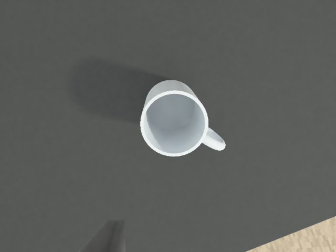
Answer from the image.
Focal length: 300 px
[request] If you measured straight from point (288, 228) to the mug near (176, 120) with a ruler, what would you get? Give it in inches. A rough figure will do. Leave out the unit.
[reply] 9
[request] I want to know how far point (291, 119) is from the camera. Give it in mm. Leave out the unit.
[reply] 396
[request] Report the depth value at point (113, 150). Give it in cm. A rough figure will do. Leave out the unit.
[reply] 40
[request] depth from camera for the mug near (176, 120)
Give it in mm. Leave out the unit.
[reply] 388
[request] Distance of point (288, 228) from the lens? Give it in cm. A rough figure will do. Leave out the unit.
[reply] 44
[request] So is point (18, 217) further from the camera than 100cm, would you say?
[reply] No
